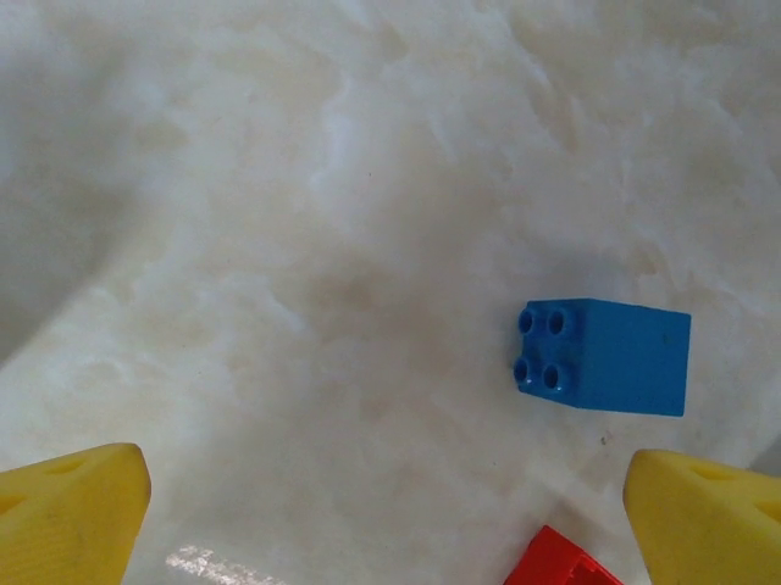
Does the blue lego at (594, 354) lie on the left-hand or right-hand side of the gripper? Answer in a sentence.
Relative to the gripper, the blue lego at (594, 354) is on the right.
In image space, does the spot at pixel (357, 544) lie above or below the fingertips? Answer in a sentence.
In the picture, the spot at pixel (357, 544) is below the fingertips.
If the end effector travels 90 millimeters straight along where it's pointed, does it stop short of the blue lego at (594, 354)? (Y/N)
N
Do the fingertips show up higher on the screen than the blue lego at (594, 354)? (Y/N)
N.
